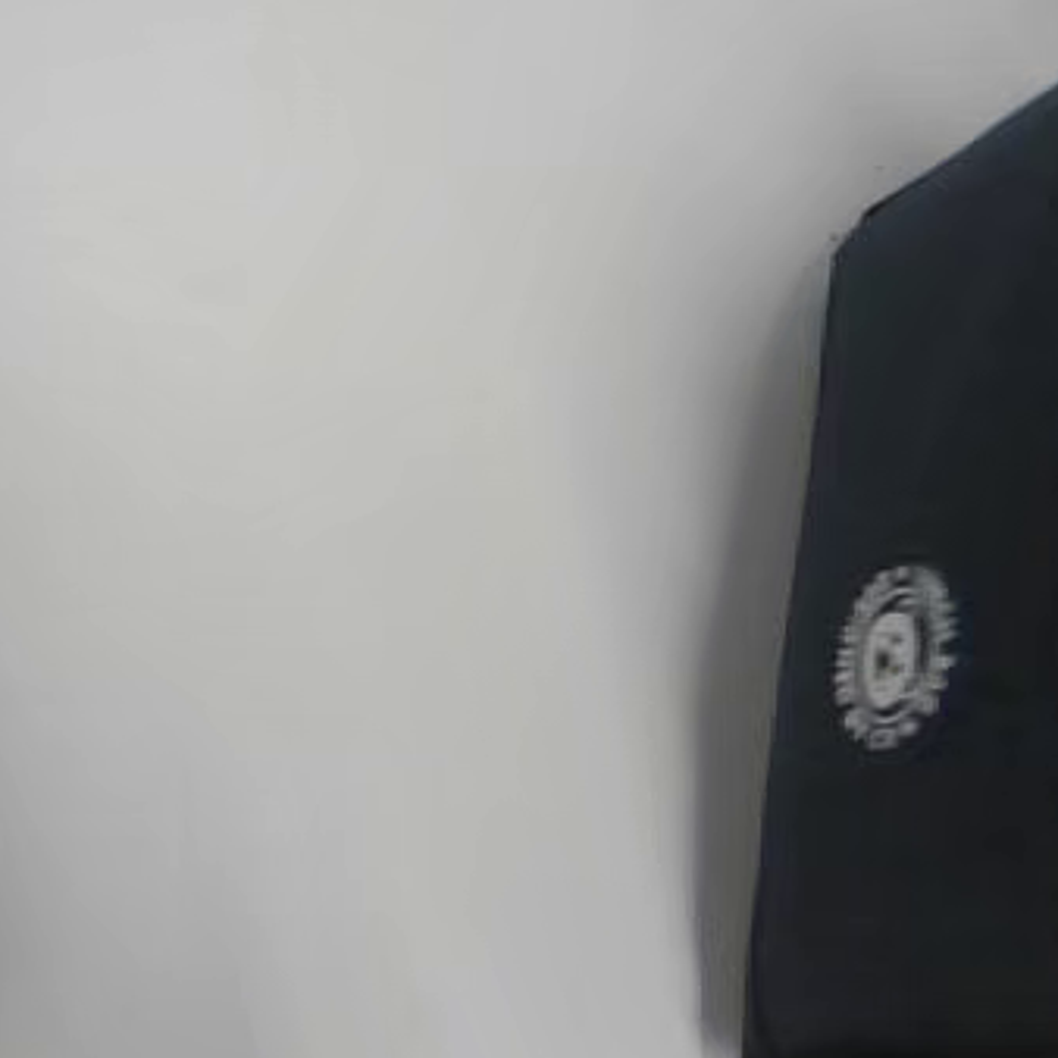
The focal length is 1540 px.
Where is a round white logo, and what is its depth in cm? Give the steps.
Pixel: (893, 662)
Edge pixels: (864, 747), (923, 568)
Size in pixels = sqrt((923 - 864)^2 + (747 - 568)^2) = 188 px
Actual size: about 3.2 cm
Distance = focal length * actual size / size in pixels = 1540 * 3.2 / 188 = 26.2 cm
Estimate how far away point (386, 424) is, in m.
0.36
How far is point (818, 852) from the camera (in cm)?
27.0
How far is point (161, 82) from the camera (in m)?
0.41
